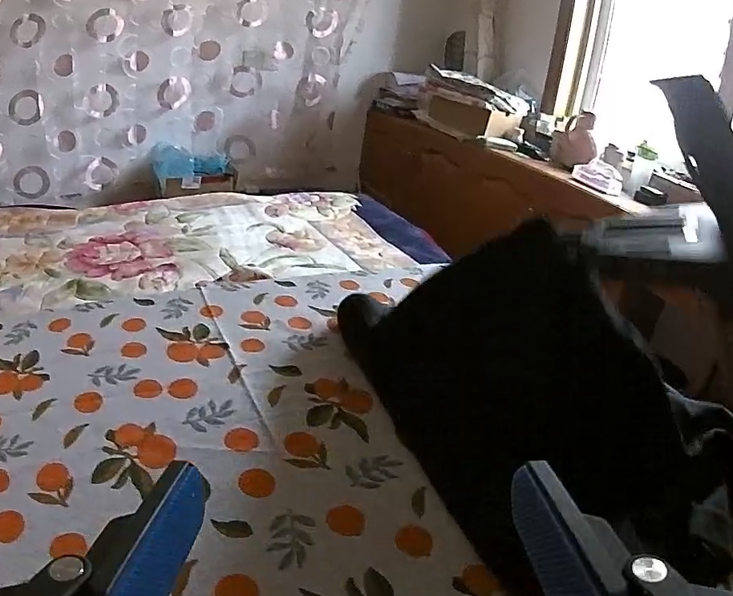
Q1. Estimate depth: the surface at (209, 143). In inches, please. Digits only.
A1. 75.7

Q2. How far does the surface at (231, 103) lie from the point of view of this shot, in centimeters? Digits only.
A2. 189.2

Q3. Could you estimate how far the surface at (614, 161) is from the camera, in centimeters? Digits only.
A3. 156.8

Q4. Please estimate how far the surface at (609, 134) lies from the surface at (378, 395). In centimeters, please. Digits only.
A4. 174.7

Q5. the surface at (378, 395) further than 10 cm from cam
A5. Yes.

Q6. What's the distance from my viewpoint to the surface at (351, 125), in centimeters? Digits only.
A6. 221.2

